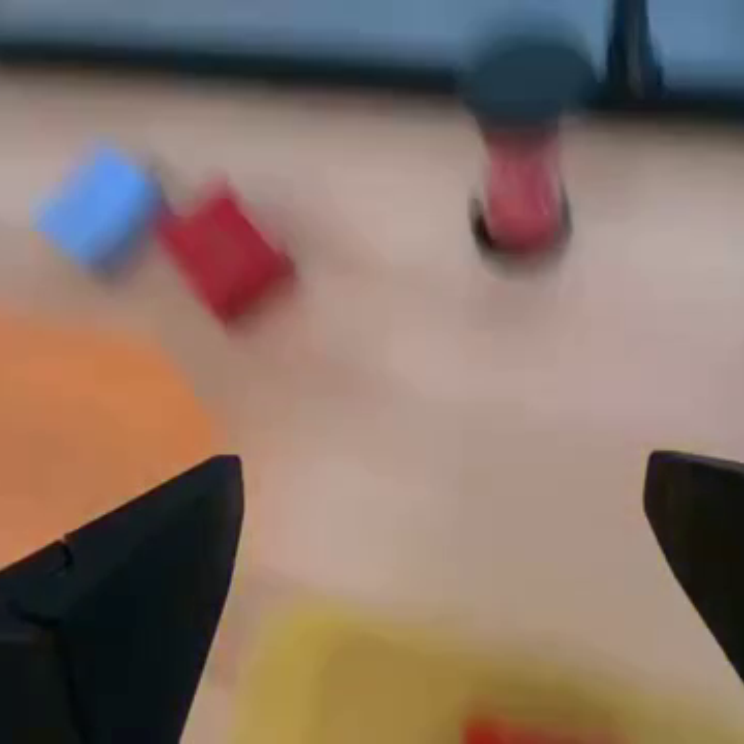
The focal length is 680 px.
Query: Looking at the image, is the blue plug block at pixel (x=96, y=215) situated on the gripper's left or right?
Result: Left.
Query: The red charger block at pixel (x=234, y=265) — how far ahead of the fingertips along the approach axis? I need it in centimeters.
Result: 21.4 cm.
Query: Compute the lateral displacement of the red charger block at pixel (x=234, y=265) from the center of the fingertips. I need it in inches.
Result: Left: 3.2 in.
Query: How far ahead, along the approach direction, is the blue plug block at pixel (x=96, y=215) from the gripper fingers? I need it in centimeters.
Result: 24.7 cm.
